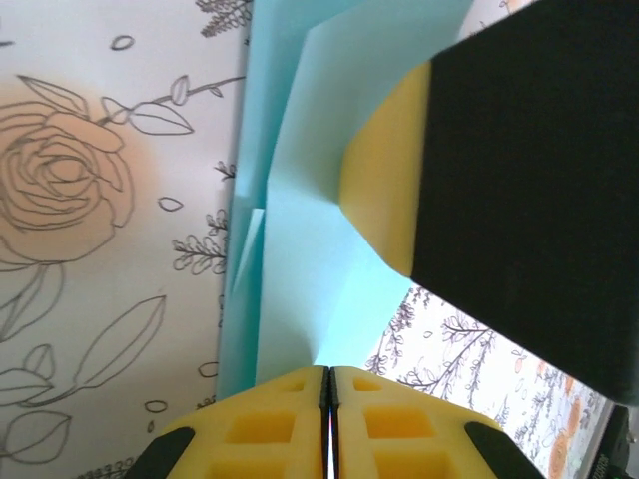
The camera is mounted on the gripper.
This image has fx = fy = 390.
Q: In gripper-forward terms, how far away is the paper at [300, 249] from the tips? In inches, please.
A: 0.7 inches
